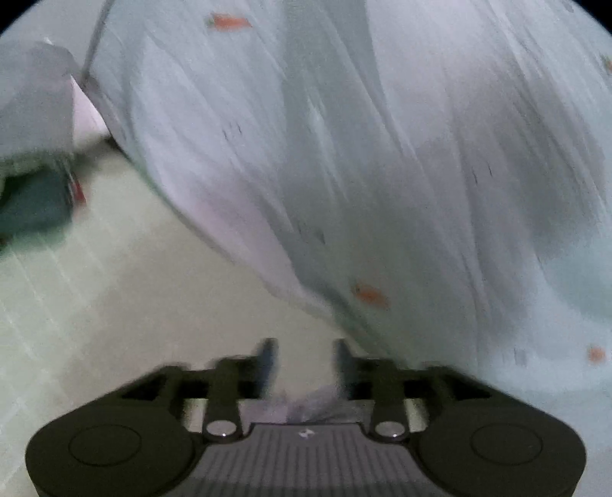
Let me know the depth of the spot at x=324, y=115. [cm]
About 29.2 cm
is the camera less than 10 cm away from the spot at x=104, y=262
No
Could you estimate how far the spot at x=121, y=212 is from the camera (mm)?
About 305 mm
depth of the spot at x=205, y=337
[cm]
About 30.2 cm
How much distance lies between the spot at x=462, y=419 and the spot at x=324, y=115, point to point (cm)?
About 32.1 cm
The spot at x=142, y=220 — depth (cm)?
About 32.2 cm
